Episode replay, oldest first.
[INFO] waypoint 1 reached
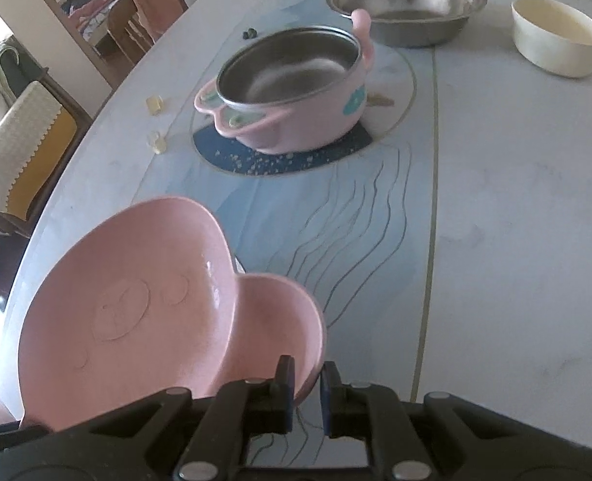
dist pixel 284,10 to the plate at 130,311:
51.0 cm
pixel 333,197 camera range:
28.5 cm
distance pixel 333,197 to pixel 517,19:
28.6 cm
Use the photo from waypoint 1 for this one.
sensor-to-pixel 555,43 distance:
24.9 cm
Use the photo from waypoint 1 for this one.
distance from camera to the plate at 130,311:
20.2 cm
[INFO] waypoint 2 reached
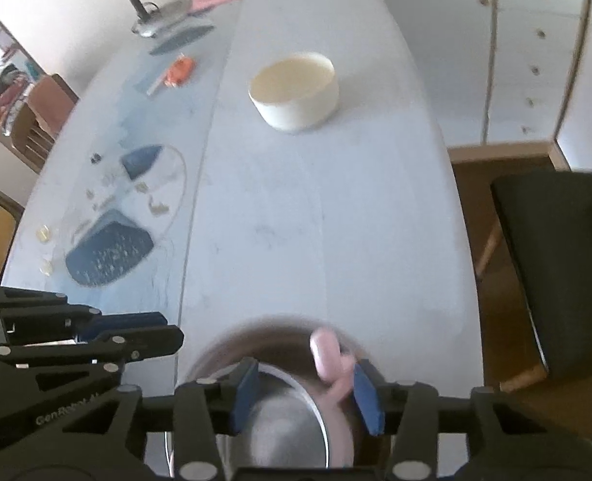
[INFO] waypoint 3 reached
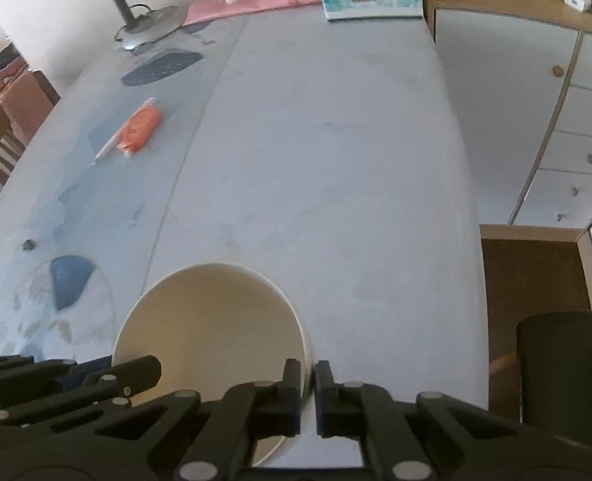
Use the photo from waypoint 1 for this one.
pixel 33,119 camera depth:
144.6 cm
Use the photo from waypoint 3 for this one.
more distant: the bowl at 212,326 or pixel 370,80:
pixel 370,80
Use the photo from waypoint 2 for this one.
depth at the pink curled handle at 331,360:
21.0 cm
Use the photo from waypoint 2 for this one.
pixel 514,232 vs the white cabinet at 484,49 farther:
the white cabinet at 484,49
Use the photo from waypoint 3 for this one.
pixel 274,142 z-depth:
39.8 cm
